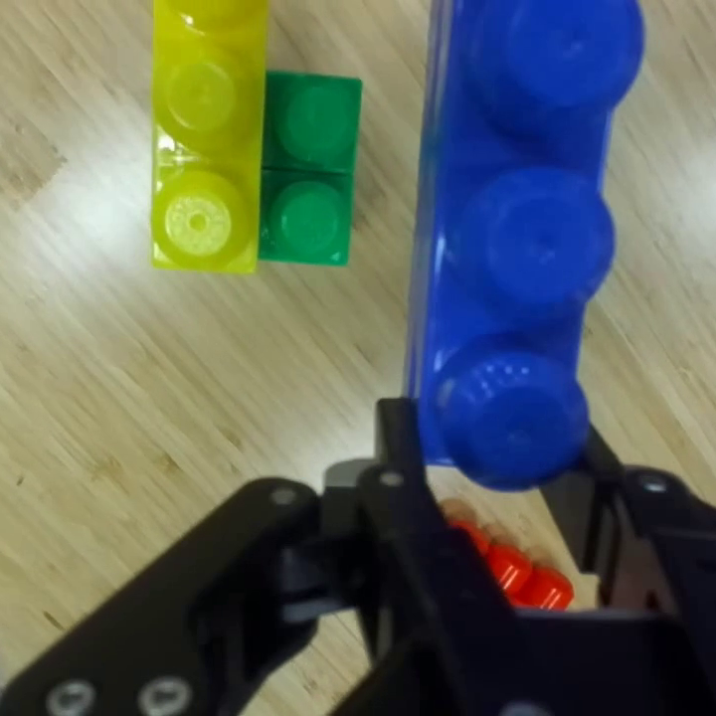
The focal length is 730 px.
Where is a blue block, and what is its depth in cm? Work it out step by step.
Position in the image: (530, 239)
Opposite edges: (421, 234), (613, 248)
Size in the image = sqrt((613 - 421)**2 + (248 - 234)**2) = 193 px
Actual size ~ 3.6 cm
Distance from the camera = focal length * actual size / size in the image = 730 * 3.6 / 193 = 13.6 cm
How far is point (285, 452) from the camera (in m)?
0.42
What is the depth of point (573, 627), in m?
0.09
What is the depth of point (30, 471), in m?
0.40
